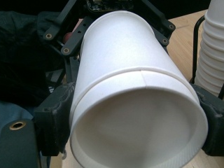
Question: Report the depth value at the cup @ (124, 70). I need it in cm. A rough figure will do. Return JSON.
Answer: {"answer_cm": 6}

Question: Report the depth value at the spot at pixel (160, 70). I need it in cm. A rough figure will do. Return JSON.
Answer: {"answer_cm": 6}

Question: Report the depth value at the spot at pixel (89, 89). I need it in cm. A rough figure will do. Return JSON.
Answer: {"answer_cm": 6}

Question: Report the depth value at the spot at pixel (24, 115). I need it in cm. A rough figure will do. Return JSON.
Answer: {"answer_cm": 29}

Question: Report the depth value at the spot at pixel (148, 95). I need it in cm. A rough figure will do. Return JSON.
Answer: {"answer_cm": 6}

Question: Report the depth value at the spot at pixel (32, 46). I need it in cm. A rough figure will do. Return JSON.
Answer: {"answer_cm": 29}

